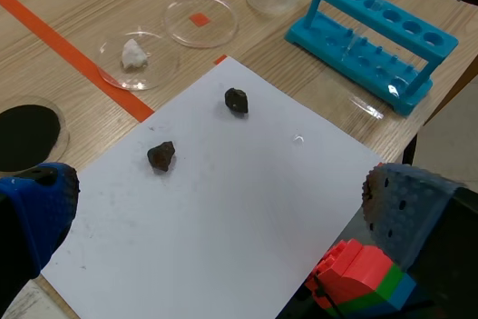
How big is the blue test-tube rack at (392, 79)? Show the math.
Actual size ≈ 14.6 cm
Opposite edges: (312, 2), (429, 77)
Size in the image = √((429 − 312)² + (77 − 2)²) = 139 px
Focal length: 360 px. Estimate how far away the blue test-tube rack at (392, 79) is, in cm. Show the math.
Distance from the camera = focal length × actual size / size in the image = 360 × 14.6 / 139 = 37.8 cm
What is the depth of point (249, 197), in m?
0.324
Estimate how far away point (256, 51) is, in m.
0.415
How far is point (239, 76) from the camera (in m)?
0.395
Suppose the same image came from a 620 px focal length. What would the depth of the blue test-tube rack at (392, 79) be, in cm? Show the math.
Distance from the camera = focal length × actual size / size in the image = 620 × 14.6 / 139 = 65.1 cm
